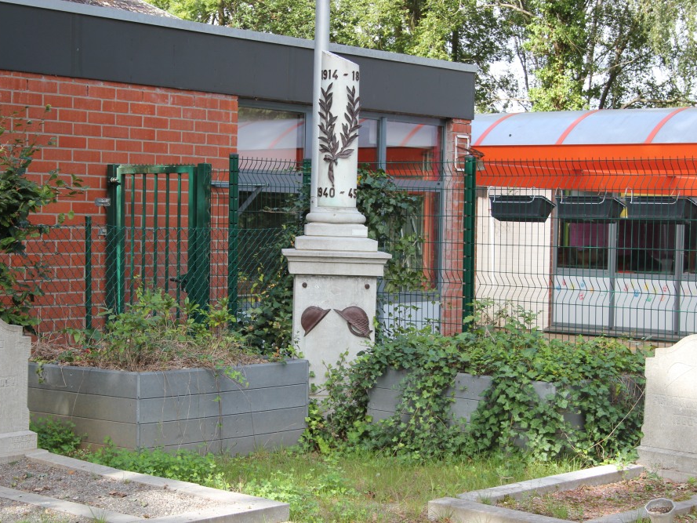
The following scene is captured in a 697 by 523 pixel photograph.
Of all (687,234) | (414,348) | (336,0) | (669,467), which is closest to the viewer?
(669,467)

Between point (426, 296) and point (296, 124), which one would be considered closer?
point (426, 296)

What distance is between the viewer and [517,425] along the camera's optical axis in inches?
258

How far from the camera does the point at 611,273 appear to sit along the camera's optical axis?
43.8 feet

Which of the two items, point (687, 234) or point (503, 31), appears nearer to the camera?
point (687, 234)

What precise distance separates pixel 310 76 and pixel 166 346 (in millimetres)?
4761

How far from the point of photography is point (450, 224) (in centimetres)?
1138

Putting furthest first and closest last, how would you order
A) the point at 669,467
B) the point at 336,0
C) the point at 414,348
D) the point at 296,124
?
the point at 336,0 → the point at 296,124 → the point at 414,348 → the point at 669,467

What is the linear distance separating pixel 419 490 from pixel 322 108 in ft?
11.1

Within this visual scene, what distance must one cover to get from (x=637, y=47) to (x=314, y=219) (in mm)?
22817

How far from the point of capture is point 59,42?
8714 mm

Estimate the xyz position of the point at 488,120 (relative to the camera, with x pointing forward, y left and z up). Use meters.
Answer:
(17.00, -2.51, 2.54)

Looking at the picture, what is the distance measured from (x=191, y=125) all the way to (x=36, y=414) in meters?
3.88

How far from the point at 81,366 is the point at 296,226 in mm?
2443

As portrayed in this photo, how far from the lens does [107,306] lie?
892cm

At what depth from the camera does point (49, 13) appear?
8.62 m

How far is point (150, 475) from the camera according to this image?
5680mm

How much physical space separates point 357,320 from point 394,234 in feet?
4.42

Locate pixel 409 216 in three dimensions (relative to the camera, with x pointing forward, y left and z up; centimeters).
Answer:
(864, -56, 42)

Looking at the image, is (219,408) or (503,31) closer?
(219,408)

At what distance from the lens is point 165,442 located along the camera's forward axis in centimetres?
641

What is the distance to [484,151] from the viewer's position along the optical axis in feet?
52.6

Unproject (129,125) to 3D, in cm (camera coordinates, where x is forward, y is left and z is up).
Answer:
(927, 214, 134)
